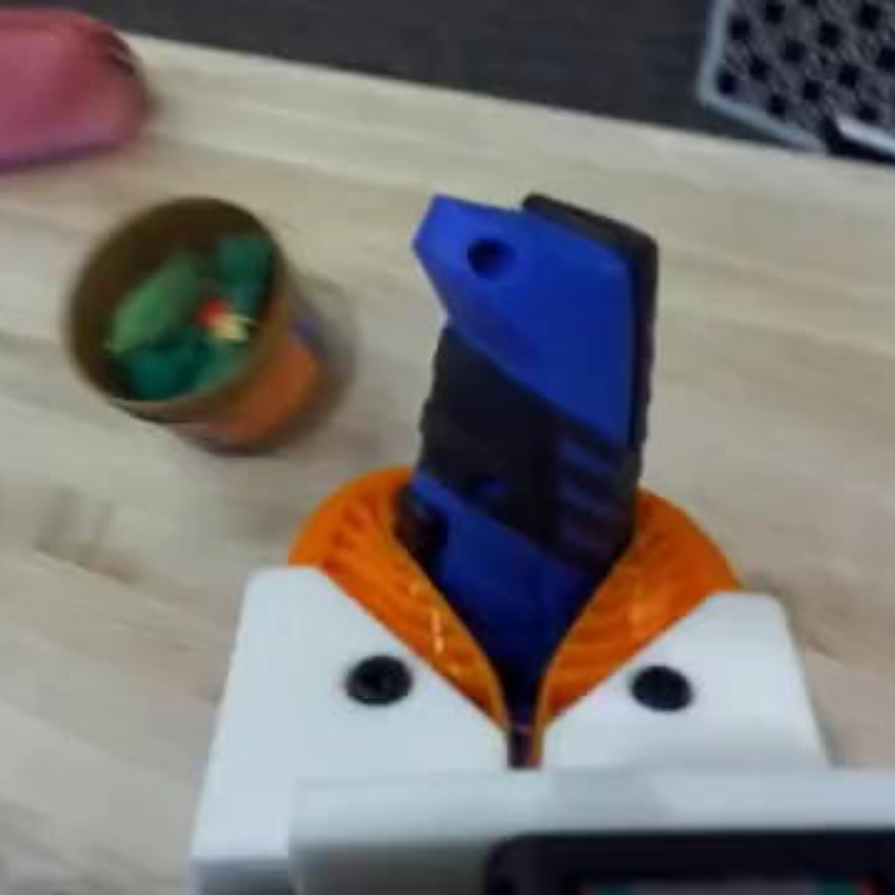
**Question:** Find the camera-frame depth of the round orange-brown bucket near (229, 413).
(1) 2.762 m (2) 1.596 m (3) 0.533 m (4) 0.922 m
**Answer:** 3

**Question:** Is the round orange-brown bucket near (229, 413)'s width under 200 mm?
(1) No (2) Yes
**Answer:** 2

